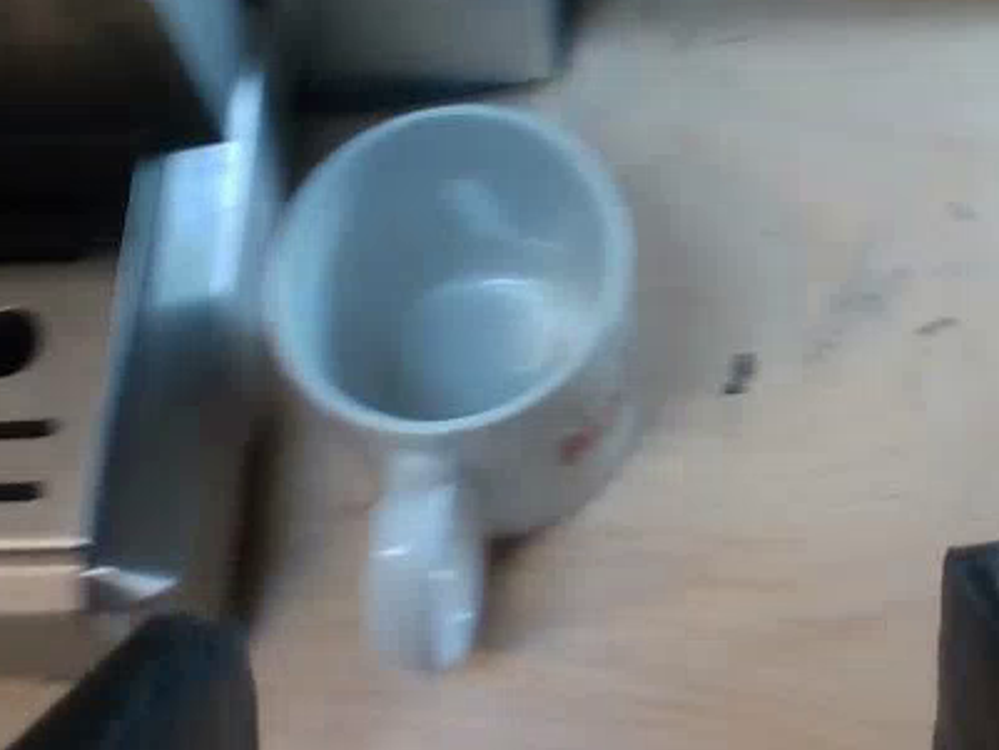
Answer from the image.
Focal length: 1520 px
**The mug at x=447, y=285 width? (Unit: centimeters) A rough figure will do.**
7

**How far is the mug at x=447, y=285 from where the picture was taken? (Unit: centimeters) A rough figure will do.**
43

